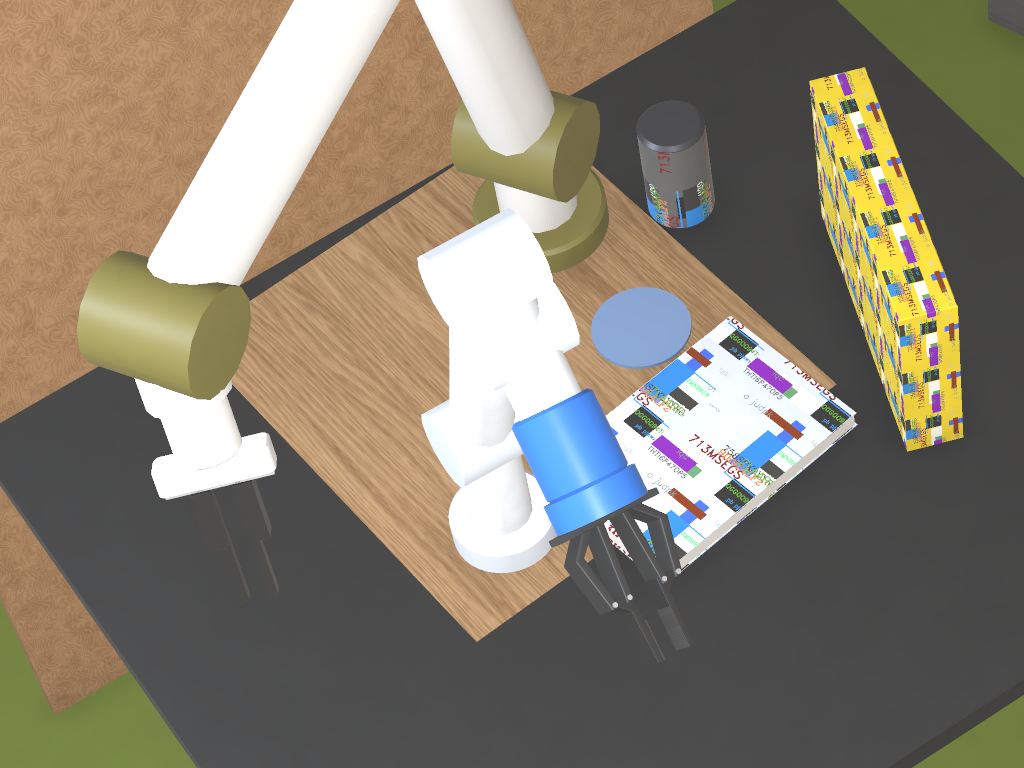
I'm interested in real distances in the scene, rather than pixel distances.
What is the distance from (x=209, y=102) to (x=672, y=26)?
607 mm

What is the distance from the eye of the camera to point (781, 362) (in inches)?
122.96

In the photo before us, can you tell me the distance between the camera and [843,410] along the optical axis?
3080 mm

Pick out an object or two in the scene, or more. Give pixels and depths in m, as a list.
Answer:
- coaster [641,328]: 3.189 m
- box [888,259]: 2.954 m

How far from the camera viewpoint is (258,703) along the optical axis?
9.823 ft

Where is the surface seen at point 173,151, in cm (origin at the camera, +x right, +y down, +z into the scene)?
(-34.9, -24.0, 343.0)

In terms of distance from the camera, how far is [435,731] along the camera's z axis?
295.2 cm

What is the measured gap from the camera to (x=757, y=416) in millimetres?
3089

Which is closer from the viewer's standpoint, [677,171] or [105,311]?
[105,311]

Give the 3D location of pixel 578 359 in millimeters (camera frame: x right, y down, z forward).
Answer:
(64, -23, 3182)

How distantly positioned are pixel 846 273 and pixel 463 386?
53.1 cm

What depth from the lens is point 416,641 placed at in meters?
3.012

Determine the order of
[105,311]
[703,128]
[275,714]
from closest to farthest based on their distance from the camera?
[105,311]
[275,714]
[703,128]

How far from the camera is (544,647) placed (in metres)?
2.990

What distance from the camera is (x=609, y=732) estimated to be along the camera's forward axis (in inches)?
115.25

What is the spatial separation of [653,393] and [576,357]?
0.100 metres

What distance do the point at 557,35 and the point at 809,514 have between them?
2.694ft
